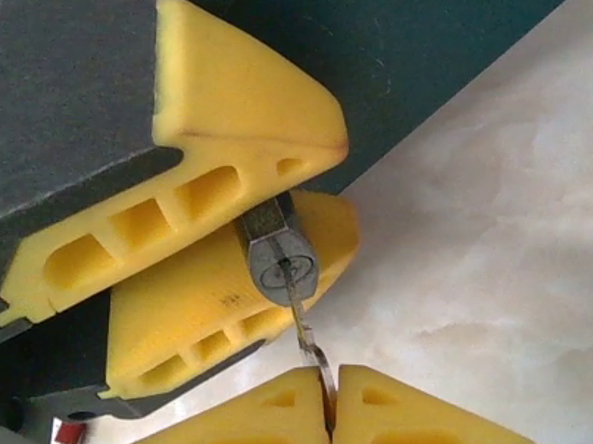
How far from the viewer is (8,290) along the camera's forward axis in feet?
0.28

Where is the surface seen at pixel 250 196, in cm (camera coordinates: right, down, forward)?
(-0.7, -0.4, 9.6)

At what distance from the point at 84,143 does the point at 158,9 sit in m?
0.03

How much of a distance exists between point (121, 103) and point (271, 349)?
131 millimetres

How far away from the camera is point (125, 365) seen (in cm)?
11.8

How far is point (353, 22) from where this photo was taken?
11.8cm

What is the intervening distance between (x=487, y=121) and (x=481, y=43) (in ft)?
0.19

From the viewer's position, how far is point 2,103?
0.293 ft

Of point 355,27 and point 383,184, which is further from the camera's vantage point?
point 383,184

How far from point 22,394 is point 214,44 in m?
0.08

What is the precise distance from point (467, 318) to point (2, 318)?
0.11 meters

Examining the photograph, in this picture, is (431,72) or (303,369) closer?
(303,369)

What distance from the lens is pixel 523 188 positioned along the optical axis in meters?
0.16

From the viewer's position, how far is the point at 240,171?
0.09 m

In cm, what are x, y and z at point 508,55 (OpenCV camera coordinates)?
(7.0, -5.5, 18.4)

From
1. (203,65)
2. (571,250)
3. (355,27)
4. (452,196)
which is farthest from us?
(452,196)

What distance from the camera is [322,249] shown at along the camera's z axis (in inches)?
5.13

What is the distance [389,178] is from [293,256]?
0.10 metres

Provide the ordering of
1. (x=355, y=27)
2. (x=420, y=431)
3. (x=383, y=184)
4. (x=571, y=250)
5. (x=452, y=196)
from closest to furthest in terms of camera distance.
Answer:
1. (x=420, y=431)
2. (x=355, y=27)
3. (x=571, y=250)
4. (x=452, y=196)
5. (x=383, y=184)

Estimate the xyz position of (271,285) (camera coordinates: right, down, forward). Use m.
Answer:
(-0.005, 0.012, 0.115)

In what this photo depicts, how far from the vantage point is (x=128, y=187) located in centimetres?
8.4

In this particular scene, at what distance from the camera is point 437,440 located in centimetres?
7.2

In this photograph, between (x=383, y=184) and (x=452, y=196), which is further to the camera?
(x=383, y=184)
